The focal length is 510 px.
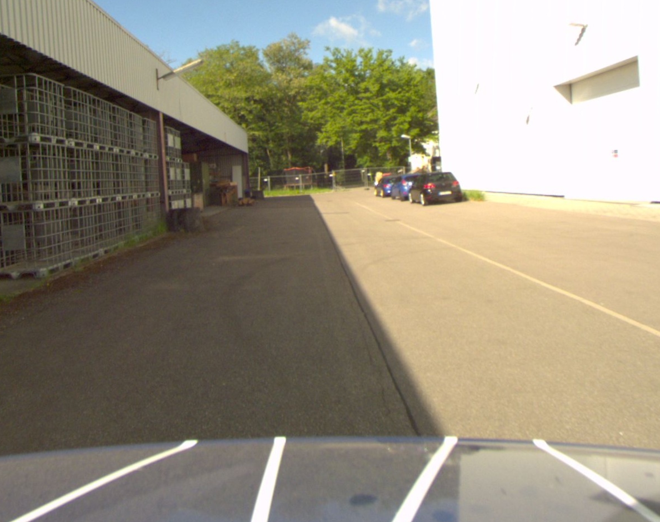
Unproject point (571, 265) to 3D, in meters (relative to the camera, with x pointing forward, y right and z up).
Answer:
(8.94, 3.95, -0.01)

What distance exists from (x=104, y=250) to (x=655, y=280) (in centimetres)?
993

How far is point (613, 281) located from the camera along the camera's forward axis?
7.63m

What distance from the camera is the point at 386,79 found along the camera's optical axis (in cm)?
4939

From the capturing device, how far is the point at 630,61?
15.3 metres

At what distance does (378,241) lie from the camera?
1295 cm

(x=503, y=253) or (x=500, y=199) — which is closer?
(x=503, y=253)

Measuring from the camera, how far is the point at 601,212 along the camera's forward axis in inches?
612

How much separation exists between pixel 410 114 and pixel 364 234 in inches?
1523

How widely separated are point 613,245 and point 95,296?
9.42 metres

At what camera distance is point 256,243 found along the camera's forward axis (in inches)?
517

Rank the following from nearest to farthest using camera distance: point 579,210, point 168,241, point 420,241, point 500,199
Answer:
point 420,241 < point 168,241 < point 579,210 < point 500,199

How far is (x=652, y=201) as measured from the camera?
15.2m

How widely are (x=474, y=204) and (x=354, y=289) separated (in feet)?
50.6

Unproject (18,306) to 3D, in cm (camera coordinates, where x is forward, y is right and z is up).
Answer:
(697, -447, -64)

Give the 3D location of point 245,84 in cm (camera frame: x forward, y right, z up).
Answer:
(5018, -890, 1834)

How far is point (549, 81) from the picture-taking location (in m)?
20.0

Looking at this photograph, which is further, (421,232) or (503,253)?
(421,232)

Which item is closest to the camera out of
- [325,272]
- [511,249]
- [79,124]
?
[325,272]

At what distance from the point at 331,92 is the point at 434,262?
1766 inches

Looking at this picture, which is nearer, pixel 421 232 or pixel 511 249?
pixel 511 249

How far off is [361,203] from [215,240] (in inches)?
664

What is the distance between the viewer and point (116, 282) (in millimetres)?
8852
